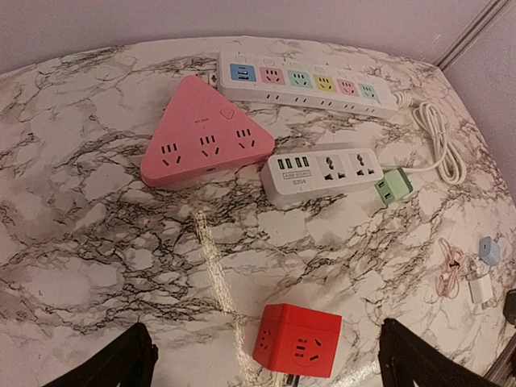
If the red cube socket and the plug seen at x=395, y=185 were both pushed leftward across the camera's view, which of the plug or the red cube socket would be in the lead?
the red cube socket

Does the plug appear somewhere other than left of the photo's centre?
yes

Suppose a lens blur is added that grows stronger with distance from the camera. Which of the red cube socket or the long white power strip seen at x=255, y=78 would be less blurred?
the red cube socket

If the photo is cropped starting at the lower edge, would the red cube socket be removed before the plug?
yes

